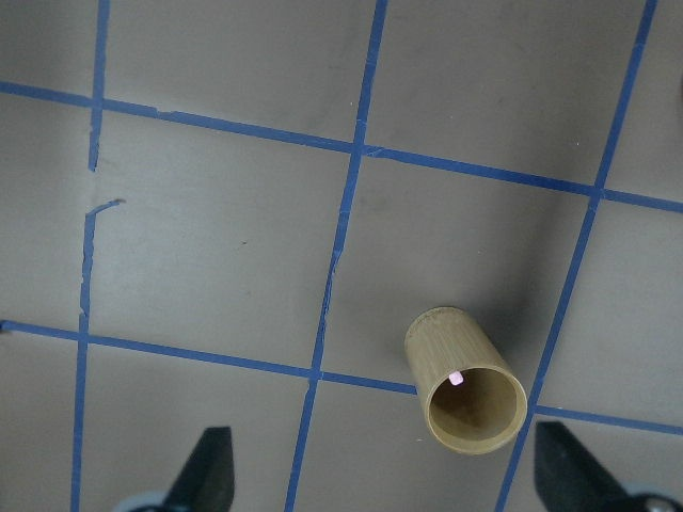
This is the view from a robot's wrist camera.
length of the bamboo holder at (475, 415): 14.2 cm
